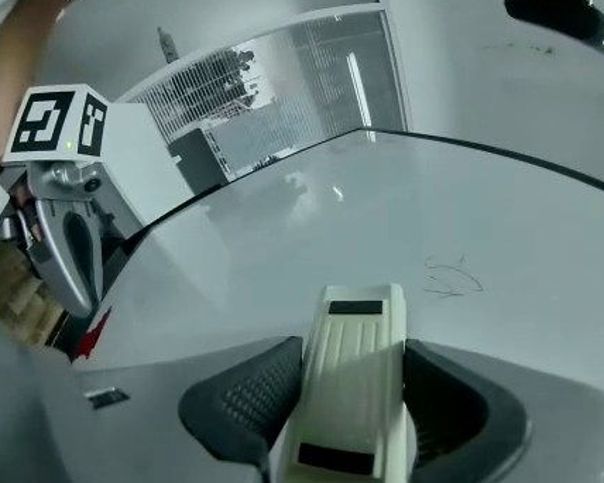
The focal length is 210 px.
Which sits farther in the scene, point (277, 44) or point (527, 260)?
point (277, 44)

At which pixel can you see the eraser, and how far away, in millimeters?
(349,396), 80 millimeters

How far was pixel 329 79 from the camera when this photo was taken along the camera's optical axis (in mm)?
1190

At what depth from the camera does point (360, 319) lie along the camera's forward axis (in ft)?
0.336

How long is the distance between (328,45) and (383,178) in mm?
1357

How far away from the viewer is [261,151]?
1393mm

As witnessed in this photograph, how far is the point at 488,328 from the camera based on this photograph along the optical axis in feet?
0.311

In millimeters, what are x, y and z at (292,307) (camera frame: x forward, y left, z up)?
(191, 9, -59)

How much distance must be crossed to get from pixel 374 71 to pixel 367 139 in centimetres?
109.1

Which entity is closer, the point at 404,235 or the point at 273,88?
the point at 404,235

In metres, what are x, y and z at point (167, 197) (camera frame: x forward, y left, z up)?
(1.204, 0.798, 0.250)

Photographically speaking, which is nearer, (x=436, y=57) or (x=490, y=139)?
(x=436, y=57)

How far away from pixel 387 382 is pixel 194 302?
261mm

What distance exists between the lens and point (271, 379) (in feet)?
0.248

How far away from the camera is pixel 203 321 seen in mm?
233

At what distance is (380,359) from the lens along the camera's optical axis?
0.289 ft

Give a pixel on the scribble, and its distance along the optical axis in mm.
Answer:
(456, 283), 130 mm

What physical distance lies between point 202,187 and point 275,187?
3.386 feet

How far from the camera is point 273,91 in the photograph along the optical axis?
120.0 cm
